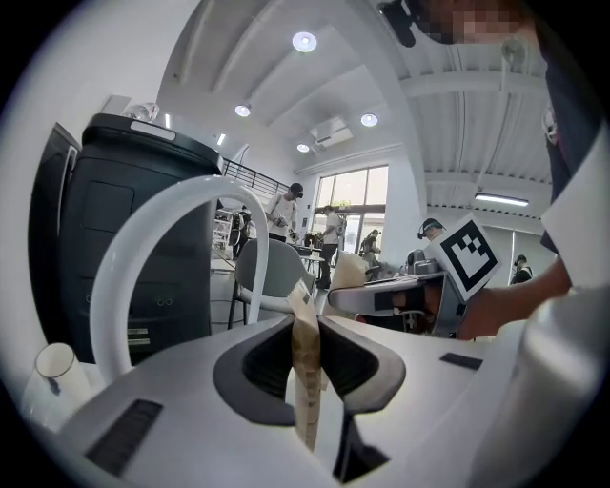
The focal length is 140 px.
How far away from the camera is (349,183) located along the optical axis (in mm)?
5404

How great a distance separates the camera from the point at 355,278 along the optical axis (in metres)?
0.171

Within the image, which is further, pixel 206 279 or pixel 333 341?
pixel 206 279

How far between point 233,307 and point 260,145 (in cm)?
636.2

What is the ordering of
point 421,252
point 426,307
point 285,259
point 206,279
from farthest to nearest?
point 285,259
point 206,279
point 421,252
point 426,307

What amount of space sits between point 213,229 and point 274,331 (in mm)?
534

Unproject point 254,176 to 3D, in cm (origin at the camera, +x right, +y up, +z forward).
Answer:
(-207.9, 285.8, 540.8)

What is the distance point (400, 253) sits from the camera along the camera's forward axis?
148.02 inches

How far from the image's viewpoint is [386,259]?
4004mm

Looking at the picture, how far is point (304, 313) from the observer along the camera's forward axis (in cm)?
9.7

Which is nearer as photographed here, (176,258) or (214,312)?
(176,258)

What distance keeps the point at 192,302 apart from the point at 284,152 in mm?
6994

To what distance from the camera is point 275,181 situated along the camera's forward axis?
19.684 feet

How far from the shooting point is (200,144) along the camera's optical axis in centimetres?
29.8

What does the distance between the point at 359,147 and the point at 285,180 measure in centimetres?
345.6

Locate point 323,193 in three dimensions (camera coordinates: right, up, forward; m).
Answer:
(0.850, 2.353, 6.226)

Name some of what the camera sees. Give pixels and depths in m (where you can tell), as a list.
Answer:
- cup (52, 367)
- flat tan paper-wrapped toothbrush (306, 367): 0.089 m

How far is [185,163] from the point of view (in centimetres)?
32.2
